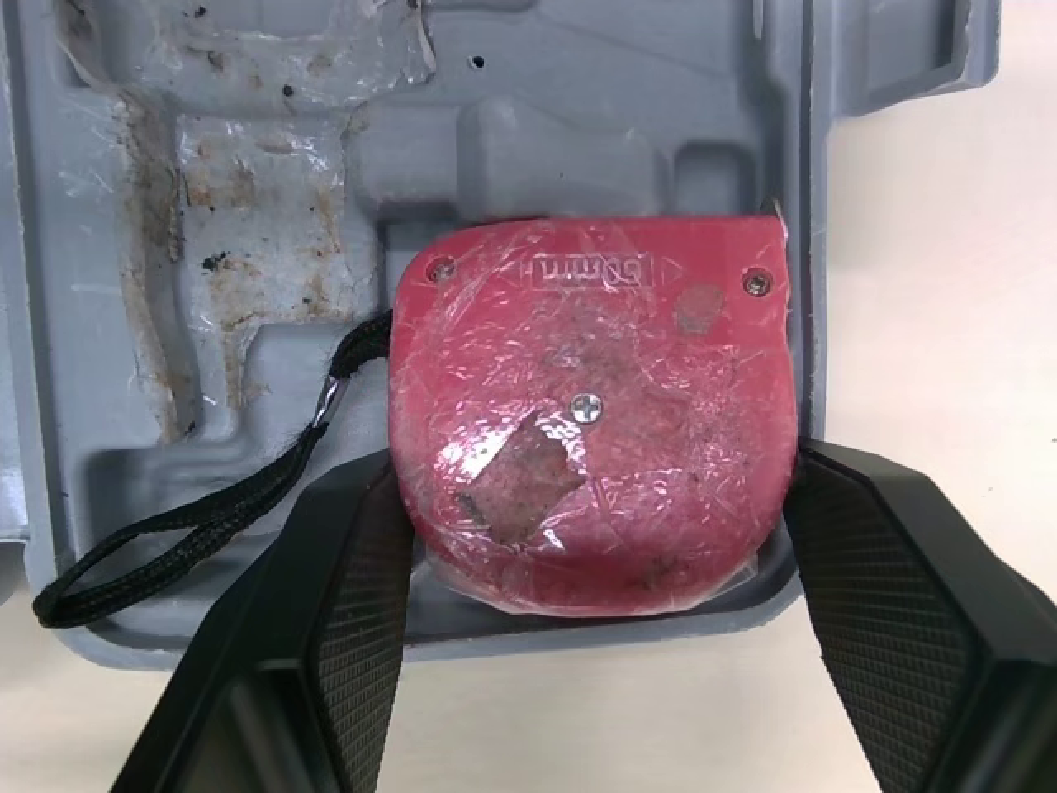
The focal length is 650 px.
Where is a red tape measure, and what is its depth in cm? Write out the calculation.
Pixel: (588, 430)
Opposite edges: (389, 427), (795, 406)
Size in pixels = sqrt((795 - 389)^2 + (427 - 406)^2) = 407 px
Actual size: about 5.7 cm
Distance = focal length * actual size / size in pixels = 650 * 5.7 / 407 = 9.1 cm
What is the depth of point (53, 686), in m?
0.110
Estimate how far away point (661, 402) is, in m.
0.089
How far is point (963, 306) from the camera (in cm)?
12.9
